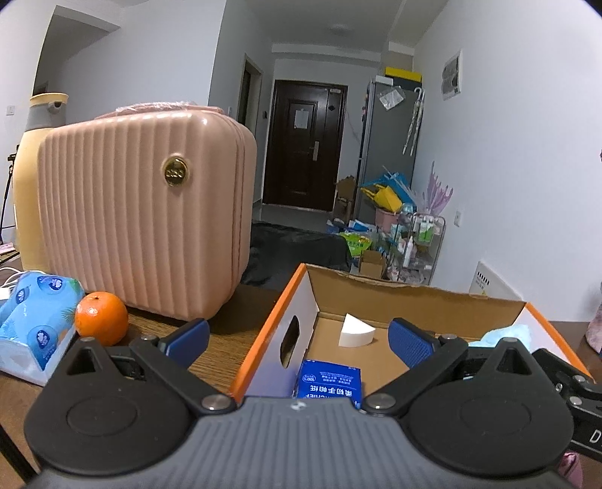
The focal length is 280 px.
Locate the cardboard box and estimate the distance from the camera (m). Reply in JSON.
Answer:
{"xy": [360, 291], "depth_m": 0.340}

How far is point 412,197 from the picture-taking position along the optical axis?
2036 millimetres

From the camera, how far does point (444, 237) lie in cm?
169.7

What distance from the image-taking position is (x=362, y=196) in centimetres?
269.7

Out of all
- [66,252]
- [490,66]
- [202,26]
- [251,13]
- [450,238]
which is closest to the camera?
[66,252]

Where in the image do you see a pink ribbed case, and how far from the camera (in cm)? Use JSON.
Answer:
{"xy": [147, 211], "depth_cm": 25.0}

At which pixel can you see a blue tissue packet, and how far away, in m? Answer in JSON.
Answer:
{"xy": [328, 382], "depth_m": 0.216}

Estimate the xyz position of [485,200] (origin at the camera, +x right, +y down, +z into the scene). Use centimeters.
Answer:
(95.6, -26.0, 120.2)

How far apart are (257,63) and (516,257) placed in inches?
143.90

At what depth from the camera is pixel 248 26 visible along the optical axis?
8.012 feet

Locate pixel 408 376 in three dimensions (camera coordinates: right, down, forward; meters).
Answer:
(0.031, 0.036, 0.070)

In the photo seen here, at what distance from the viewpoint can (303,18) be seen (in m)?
2.596

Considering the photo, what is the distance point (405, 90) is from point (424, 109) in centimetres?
28.8

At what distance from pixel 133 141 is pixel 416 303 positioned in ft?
1.209

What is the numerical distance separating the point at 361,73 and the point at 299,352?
4.602 meters

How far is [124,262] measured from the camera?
0.893 feet

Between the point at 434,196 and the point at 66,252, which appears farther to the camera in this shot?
the point at 434,196

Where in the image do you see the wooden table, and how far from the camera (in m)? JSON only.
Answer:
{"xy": [222, 338], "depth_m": 0.295}

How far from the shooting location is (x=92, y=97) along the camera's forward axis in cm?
217.2

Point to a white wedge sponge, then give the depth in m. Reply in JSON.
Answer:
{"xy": [355, 331], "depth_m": 0.302}

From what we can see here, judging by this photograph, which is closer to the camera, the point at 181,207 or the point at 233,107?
the point at 181,207

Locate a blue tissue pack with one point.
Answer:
[36, 312]

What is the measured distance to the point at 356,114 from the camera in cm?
400.2
